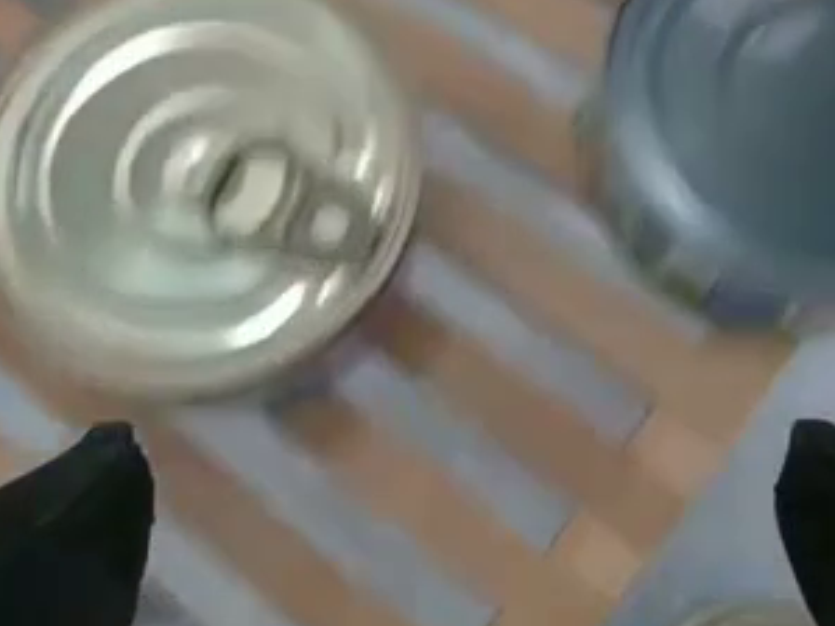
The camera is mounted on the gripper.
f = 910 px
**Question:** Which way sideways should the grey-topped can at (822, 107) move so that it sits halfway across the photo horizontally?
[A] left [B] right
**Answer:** A

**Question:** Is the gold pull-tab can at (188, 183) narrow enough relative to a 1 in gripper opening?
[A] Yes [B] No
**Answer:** B

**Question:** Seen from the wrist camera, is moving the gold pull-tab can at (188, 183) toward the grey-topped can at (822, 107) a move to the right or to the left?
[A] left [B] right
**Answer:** B

